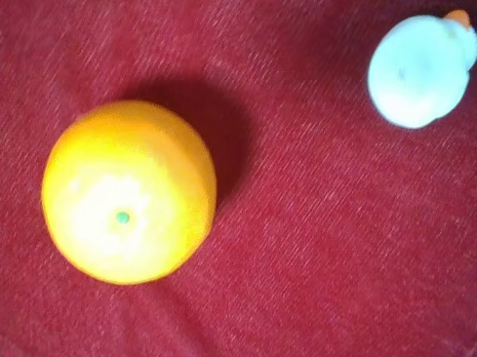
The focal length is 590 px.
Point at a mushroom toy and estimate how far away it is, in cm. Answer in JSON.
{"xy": [420, 71], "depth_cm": 26.3}
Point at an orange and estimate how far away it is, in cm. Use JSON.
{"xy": [130, 192], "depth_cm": 23.3}
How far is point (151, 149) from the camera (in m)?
0.24
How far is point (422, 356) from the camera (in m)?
0.33
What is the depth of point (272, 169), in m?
0.30
